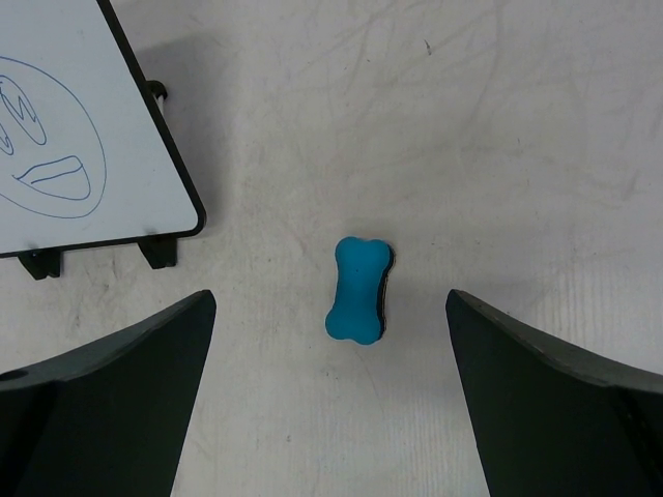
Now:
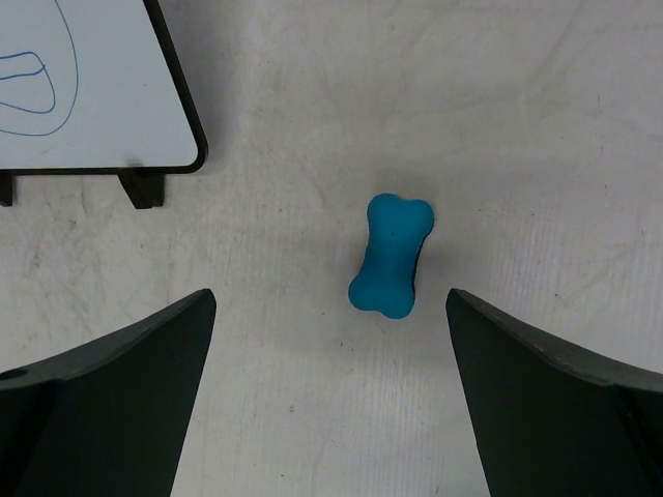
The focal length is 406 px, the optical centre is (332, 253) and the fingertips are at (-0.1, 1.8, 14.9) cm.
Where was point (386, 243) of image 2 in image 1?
[353, 279]
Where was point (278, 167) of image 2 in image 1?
[265, 224]
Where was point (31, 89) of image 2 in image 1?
[73, 183]
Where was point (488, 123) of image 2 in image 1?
[431, 171]
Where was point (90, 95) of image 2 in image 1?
[115, 182]
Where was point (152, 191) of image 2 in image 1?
[165, 253]
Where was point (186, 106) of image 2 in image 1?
[186, 182]
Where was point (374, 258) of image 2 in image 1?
[343, 293]
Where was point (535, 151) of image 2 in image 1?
[472, 190]
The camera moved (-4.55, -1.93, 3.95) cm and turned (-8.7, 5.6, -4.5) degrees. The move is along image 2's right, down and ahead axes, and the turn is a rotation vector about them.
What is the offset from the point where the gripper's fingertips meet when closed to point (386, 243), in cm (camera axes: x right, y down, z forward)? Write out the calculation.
Same point in image 1: (353, 279)
Lens distortion: small
Without the rotation = (353, 279) rotated by (8.7, -5.6, 4.5) degrees = (314, 217)
Parallax in x = 314 - 386 = -72 px
Pixels from centre = 314 - 332 = -18 px
Depth = (focal length × move right - pixels from centre × move ahead) / parallax = (406 × (-4.55) - (-18) × 3.95) / (-72) = (-1847.3 - (-71.1)) / (-72) = -1776.2 / (-72) = 24.7 cm
Right of the camera = (x - centre x) × depth / focal length = (386 - 332) × 24.7 / 406 = 3.3 cm
Down from the camera = (y - centre y) × depth / focal length = (243 - 253) × 24.7 / 406 = -0.6 cm
From the fingertips = (right, down, depth) - fingertips = (3.3, -0.6, 24.7) - (-0.1, 1.8, 14.9) = (3.4, -2.4, 9.8) cm
Between the fingers? no
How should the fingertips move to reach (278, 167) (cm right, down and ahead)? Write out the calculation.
Same point in image 1: (265, 224)
Lens distortion: small
Without the rotation = (265, 224) rotated by (8.7, -5.6, 4.5) degrees = (226, 152)
Parallax in x = 226 - 278 = -52 px
Pixels from centre = 226 - 332 = -106 px
Depth = (focal length × move right - pixels from centre × move ahead) / parallax = (406 × (-4.55) - (-106) × 3.95) / (-52) = (-1847.3 - (-418.7)) / (-52) = -1428.6 / (-52) = 27.5 cm
Right of the camera = (x - centre x) × depth / focal length = (278 - 332) × 27.5 / 406 = -3.7 cm
Down from the camera = (y - centre y) × depth / focal length = (167 - 253) × 27.5 / 406 = -5.8 cm
From the fingertips = (right, down, depth) - fingertips = (-3.7, -5.8, 27.5) - (-0.1, 1.8, 14.9) = (-3.6, -7.6, 12.6) cm
Between the fingers? no
